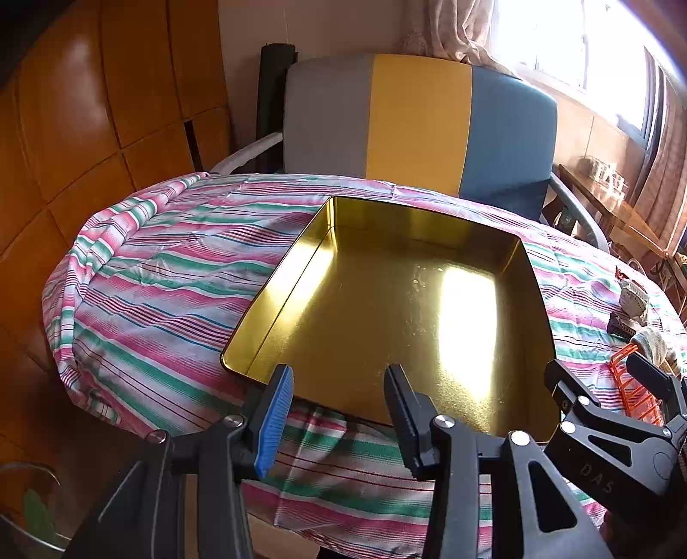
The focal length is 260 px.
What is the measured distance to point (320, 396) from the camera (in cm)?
21.8

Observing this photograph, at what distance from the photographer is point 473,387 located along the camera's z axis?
0.21 metres

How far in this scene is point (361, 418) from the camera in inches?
6.05

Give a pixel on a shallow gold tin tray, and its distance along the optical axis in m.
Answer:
[279, 297], 0.266 m

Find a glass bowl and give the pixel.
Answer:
(25,508)

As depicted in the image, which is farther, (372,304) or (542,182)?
(542,182)

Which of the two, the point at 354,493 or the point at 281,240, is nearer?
the point at 354,493

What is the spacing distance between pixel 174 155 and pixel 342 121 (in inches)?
30.88

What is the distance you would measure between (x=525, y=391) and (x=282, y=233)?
14.50 inches

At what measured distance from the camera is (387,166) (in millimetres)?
910

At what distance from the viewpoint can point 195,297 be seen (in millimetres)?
300

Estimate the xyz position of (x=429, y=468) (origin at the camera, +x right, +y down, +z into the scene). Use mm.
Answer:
(26, 48, 61)

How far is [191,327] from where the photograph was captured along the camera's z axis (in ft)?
0.88

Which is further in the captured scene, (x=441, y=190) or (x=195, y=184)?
(x=441, y=190)

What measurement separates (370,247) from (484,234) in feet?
0.52

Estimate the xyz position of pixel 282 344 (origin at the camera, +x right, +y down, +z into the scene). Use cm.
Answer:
(-5.3, 4.3, 25.0)

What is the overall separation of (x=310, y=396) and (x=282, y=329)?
76mm

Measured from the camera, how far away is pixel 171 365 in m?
0.23

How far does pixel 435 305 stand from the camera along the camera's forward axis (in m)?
0.28

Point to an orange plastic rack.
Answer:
(636, 387)
